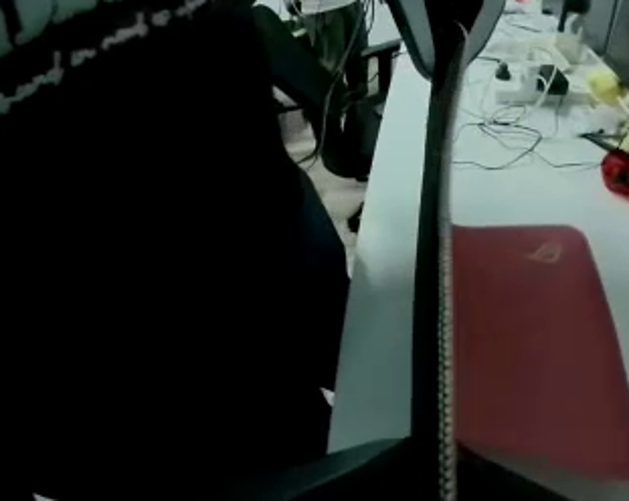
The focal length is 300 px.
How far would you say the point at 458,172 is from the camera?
462mm

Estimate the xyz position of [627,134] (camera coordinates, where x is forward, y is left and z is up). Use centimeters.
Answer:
(35.7, -54.6, 24.8)

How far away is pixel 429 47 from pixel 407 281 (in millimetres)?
272

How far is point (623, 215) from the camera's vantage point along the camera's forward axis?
296mm

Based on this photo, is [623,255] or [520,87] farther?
[520,87]

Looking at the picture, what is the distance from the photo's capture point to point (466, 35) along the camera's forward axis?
0.186 metres

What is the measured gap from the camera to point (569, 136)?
1.361ft

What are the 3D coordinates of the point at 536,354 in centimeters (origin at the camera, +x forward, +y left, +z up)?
(25.1, -23.0, -11.0)

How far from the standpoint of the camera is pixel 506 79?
0.539 metres

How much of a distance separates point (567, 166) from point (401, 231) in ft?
1.002

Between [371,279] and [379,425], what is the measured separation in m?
0.190

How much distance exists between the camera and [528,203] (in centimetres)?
37.5

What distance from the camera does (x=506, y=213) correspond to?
38.1 centimetres

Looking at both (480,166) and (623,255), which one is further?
(480,166)

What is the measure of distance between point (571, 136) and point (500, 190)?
211 millimetres

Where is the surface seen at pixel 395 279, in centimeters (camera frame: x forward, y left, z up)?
(39.5, -10.5, -3.8)

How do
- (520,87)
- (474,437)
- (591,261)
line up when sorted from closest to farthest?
(474,437)
(591,261)
(520,87)

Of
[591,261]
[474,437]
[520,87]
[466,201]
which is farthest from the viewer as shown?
[520,87]

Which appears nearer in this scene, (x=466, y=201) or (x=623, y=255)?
(x=623, y=255)

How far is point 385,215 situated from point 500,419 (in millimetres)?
334

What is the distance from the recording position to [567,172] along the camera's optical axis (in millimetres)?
377

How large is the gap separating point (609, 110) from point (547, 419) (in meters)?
0.603

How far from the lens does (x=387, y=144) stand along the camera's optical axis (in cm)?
57.5
